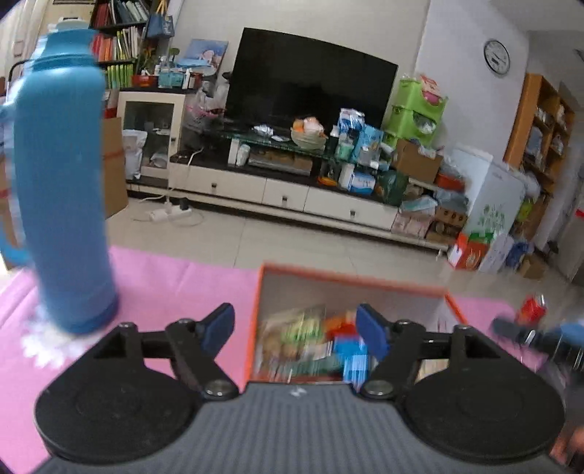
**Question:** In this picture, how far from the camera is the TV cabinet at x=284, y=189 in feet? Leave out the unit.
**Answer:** 4.9

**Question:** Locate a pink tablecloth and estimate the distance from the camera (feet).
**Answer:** x=175, y=277, 1.3 feet

